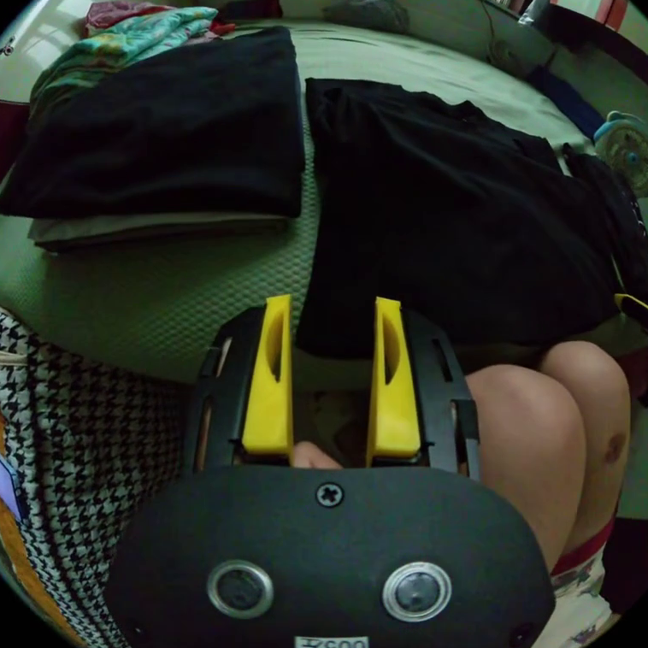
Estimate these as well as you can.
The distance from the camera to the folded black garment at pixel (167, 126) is 8.2 in.
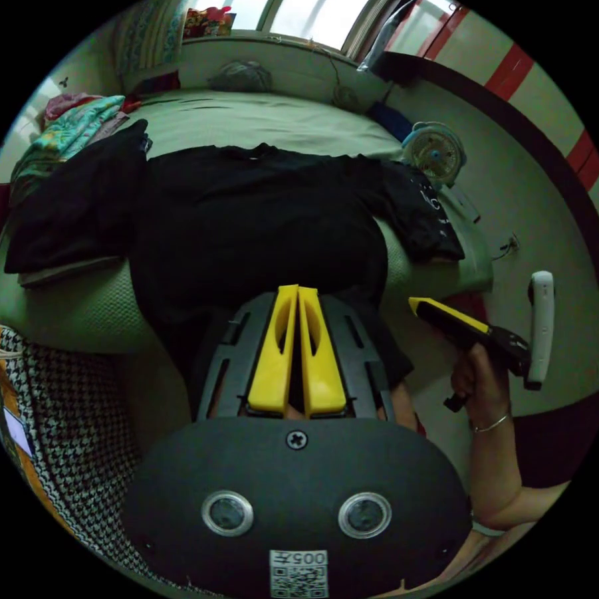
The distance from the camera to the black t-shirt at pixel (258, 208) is 19.9 in.
